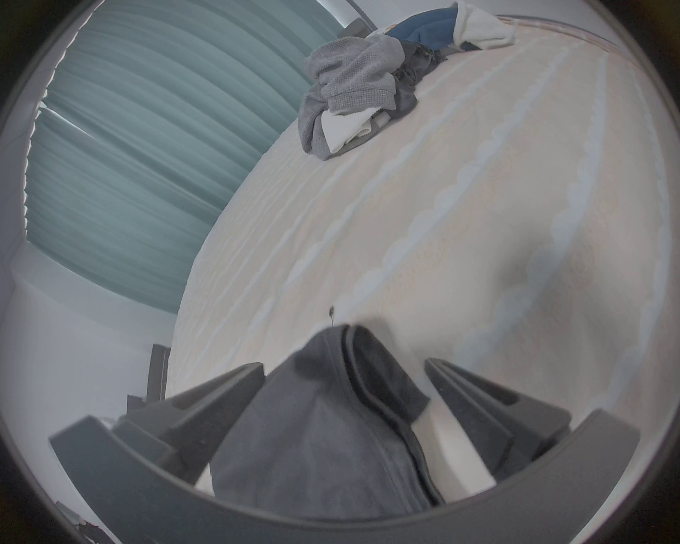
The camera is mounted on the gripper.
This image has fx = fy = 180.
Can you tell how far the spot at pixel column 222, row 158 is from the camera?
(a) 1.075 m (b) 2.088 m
(a)
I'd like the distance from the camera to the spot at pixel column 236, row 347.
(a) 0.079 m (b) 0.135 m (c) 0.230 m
(c)
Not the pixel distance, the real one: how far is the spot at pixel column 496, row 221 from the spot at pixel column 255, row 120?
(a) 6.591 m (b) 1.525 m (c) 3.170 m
(b)
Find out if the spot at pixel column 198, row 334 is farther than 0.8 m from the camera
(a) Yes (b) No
(b)
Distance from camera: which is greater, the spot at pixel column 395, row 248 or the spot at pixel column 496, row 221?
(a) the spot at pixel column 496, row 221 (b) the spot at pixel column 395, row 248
(b)
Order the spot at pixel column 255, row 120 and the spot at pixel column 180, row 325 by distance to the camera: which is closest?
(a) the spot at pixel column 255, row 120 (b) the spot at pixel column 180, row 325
(b)
